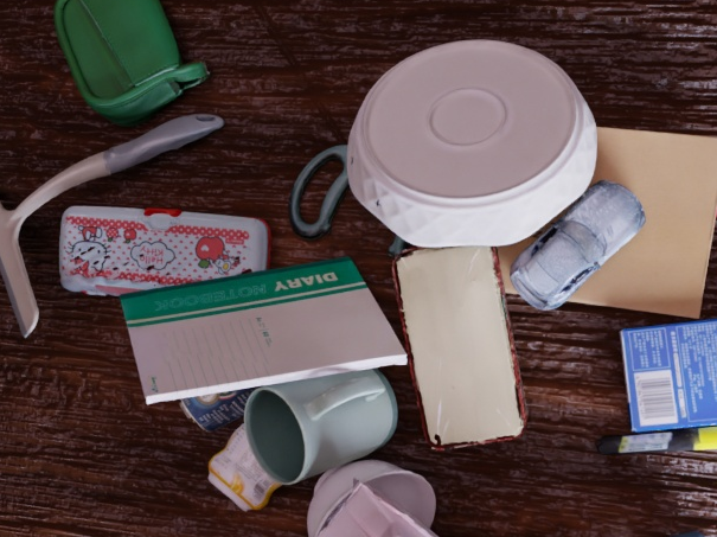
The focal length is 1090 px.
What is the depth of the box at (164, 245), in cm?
99.5
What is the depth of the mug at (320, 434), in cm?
88.5
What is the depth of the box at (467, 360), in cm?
89.6
